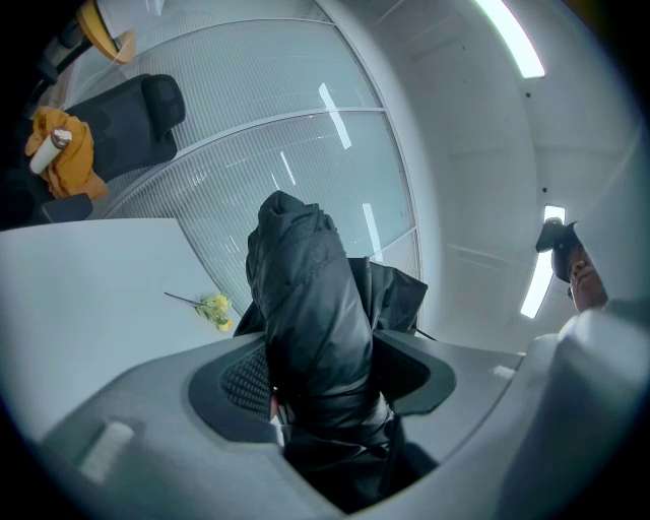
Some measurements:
What's the depth of the spot at column 411, row 163 in this frame?
A) 122 centimeters
B) 219 centimeters

A)

From the camera, how far is the spot at column 243, row 154?
A) 153 centimeters
B) 230 centimeters
C) 67 centimeters
D) 101 centimeters

C)

Is the spot at column 412, row 235 in front of the spot at column 353, row 188, as seen from the camera?
A) Yes
B) No

B)

How far off is the spot at column 411, row 163 from the spot at column 243, row 154?
A) 38 centimeters
B) 278 centimeters
C) 74 centimeters
D) 143 centimeters

D)

In the actual world, the spot at column 453, row 328 is how far from the spot at column 412, row 235?
A) 380 centimeters
B) 606 centimeters
C) 238 centimeters

C)

What's the depth to the spot at column 448, row 267?
A) 204 centimeters
B) 91 centimeters
C) 61 centimeters
D) 136 centimeters

A)

how much further back is the spot at column 453, row 328 compared to the spot at column 272, row 174
A) 149 centimeters
B) 316 centimeters

A)

